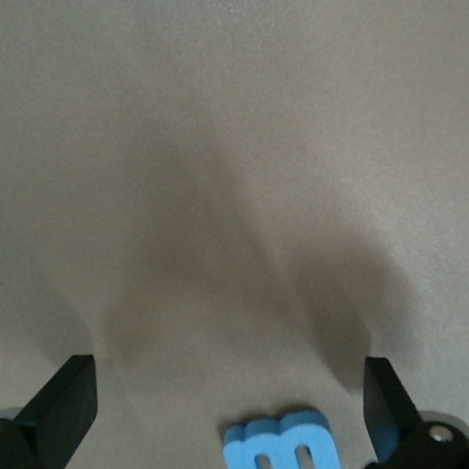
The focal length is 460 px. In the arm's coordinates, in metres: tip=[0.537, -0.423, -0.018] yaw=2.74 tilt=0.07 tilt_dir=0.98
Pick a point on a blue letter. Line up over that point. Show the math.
Blue letter: pixel (274, 440)
Going straight down, the gripper lands at: (230, 383)
Gap right in the image ≈ 0.016 m
Gap up in the image ≈ -0.009 m
Image right, in the arm's axes = (cos(yaw), sin(yaw)) = (cos(2.74), sin(2.74)) = (-0.920, 0.391)
Image up, in the arm's axes = (-sin(yaw), cos(yaw)) = (-0.391, -0.920)
Move = gap right · image right + gap up · image up = 0.016 · (-0.920, 0.391) + (-0.009) · (-0.391, -0.920) = (-0.011, 0.015) m
Goal = tip + move = (0.537, -0.423) + (-0.011, 0.015) = (0.526, -0.408) m
Distance to move = √((-0.011)² + 0.015²) = 0.019 m
Lined up before the move (within 0.02 m)? 0.019 < 0.02, so yes
